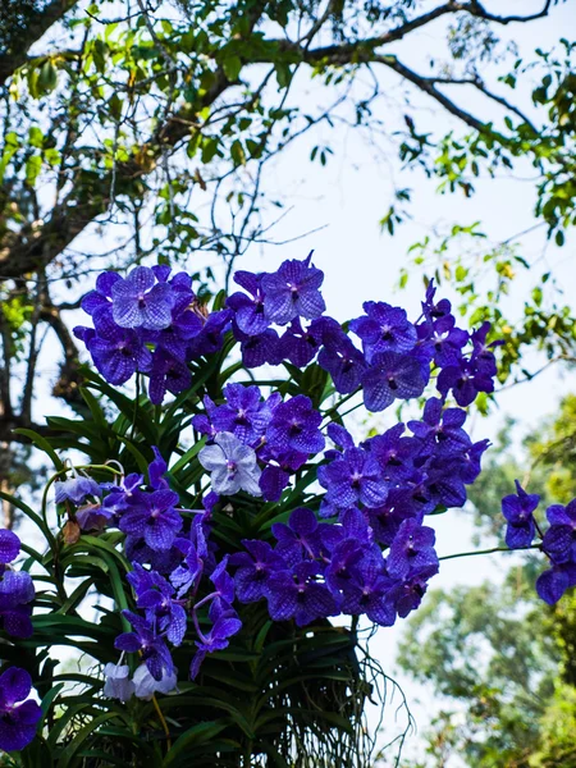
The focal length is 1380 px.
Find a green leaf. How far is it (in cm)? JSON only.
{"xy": [191, 741], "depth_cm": 185.8}
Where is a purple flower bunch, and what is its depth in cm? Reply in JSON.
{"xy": [297, 307], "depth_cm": 195.6}
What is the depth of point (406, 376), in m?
1.96
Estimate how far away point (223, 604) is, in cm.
179.7
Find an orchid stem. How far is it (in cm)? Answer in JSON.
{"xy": [161, 721], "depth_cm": 184.4}
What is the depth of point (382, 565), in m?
1.84
